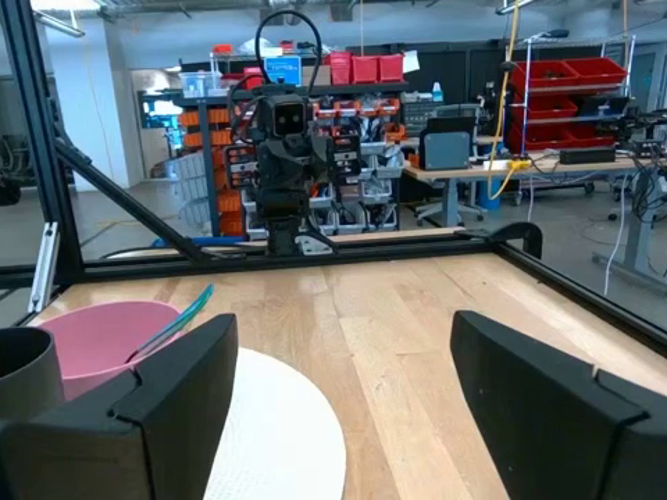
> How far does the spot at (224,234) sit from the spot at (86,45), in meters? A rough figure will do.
Around 3.5 m
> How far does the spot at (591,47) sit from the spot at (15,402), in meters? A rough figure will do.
Around 5.8 m
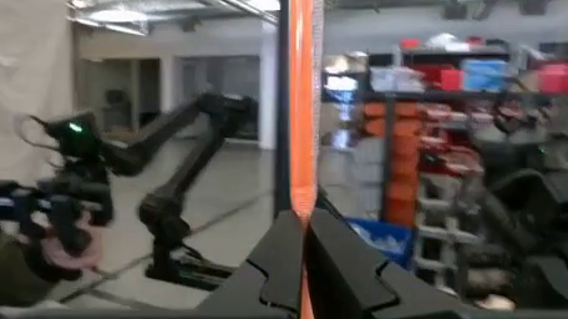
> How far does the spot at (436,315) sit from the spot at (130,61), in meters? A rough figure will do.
Around 5.4 m
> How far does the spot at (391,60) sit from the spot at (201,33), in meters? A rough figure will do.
Around 2.4 m
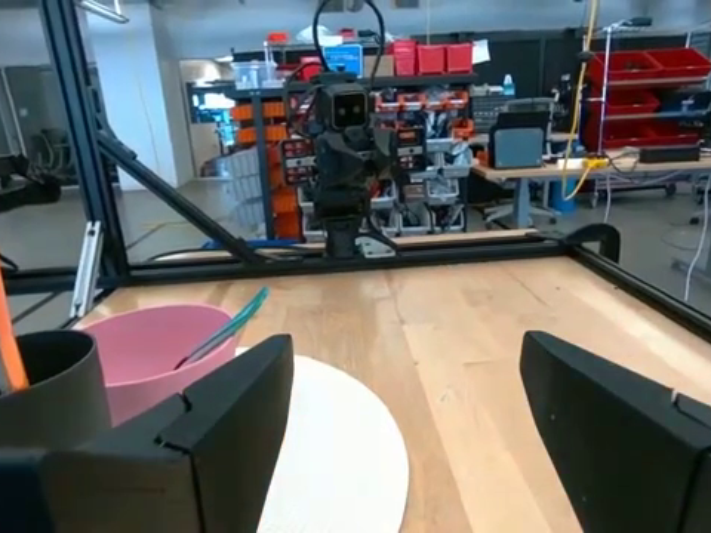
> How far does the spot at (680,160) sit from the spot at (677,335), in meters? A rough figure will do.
Around 2.3 m
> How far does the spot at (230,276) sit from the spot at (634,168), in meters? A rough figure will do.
Around 2.2 m
